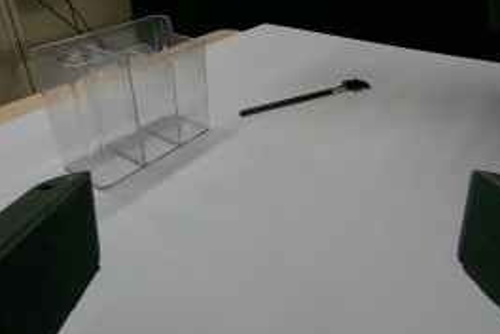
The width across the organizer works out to 132 mm.
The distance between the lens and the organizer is 293 mm.
